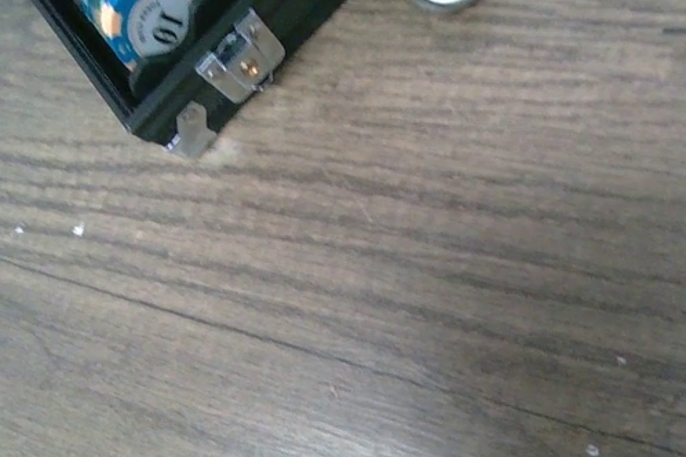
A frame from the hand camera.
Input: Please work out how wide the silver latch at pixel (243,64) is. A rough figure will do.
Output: approximately 0.03 meters
